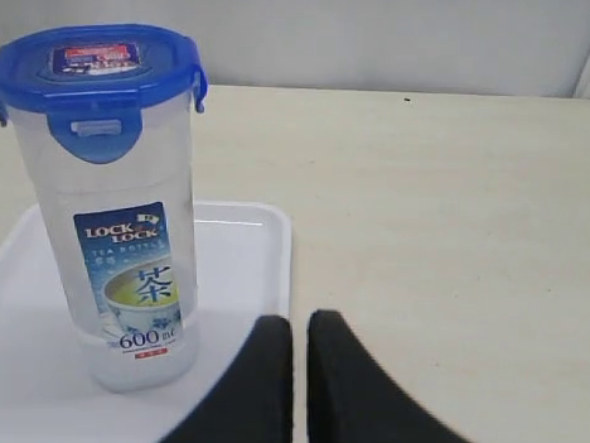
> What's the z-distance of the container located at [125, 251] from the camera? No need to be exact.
~11 inches
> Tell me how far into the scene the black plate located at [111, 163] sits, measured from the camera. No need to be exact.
No black plate visible
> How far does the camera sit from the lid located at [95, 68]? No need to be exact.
~10 inches
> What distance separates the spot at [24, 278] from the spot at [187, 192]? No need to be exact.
~7 inches
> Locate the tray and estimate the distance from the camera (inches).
[238, 251], 17 inches
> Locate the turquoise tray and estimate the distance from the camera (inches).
Not in frame
